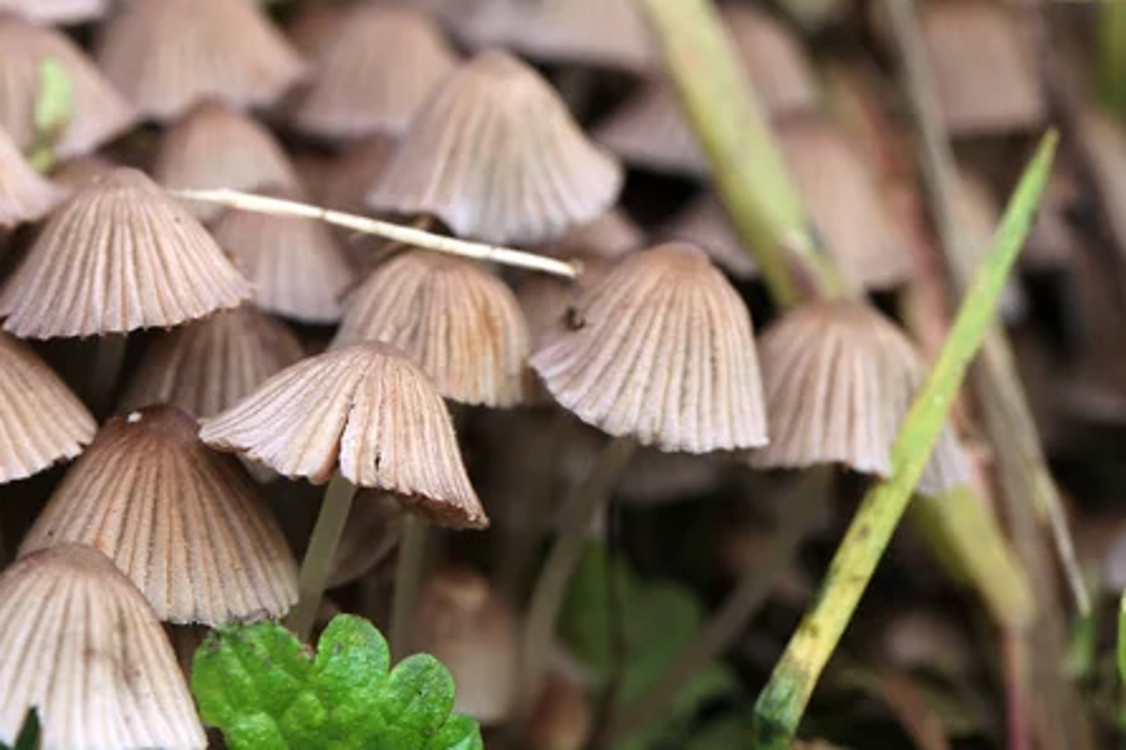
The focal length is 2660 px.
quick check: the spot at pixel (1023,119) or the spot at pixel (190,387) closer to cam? spot at pixel (190,387)
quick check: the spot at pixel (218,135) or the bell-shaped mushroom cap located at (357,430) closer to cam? bell-shaped mushroom cap located at (357,430)
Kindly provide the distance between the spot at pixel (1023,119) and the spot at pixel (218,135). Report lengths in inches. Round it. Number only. 2
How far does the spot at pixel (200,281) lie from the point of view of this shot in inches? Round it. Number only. 5
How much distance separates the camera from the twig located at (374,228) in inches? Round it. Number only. 6
